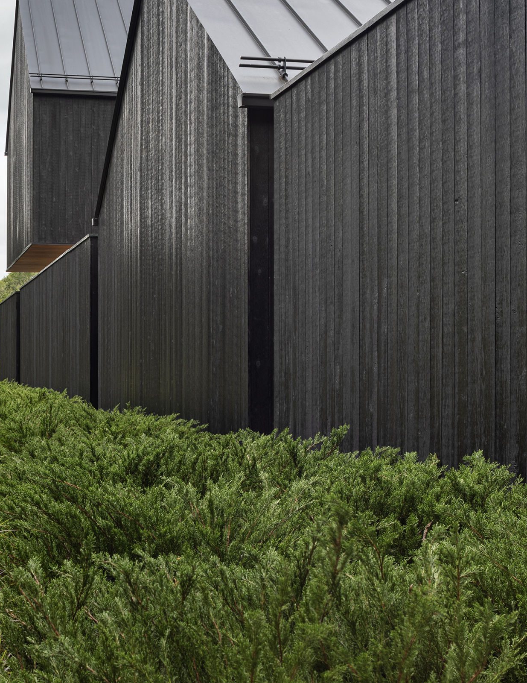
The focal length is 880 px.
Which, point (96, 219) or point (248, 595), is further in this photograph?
point (96, 219)

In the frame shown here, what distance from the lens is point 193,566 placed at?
2323 mm

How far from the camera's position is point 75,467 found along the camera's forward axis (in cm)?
367

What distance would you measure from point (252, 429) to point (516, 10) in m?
3.99

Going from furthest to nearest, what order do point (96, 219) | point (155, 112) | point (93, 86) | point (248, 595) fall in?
point (93, 86) > point (96, 219) > point (155, 112) > point (248, 595)

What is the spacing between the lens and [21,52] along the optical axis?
21672 mm

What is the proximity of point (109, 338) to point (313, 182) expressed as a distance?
702 centimetres

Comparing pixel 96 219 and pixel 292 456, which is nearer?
pixel 292 456

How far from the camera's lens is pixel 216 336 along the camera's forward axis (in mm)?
7789

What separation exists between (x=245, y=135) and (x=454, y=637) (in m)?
5.60

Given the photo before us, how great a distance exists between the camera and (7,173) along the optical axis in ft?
89.6

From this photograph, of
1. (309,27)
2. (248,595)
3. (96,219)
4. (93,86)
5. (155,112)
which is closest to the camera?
(248,595)

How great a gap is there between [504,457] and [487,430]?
0.58 feet

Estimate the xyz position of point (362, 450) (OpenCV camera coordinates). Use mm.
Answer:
(574, 625, 5116)

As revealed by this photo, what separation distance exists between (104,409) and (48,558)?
1002 centimetres

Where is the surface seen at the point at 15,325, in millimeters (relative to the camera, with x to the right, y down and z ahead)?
(-6499, -446, 23307)

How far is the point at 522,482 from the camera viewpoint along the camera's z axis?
3.78m

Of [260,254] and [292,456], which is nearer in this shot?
[292,456]

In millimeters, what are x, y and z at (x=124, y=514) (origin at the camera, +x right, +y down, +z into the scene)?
(-467, 580, 3047)

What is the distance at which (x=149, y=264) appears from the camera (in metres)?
10.4

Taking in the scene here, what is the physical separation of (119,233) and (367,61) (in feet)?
23.8

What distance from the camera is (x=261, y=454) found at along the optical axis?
4234mm

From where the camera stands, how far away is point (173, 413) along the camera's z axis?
8782mm
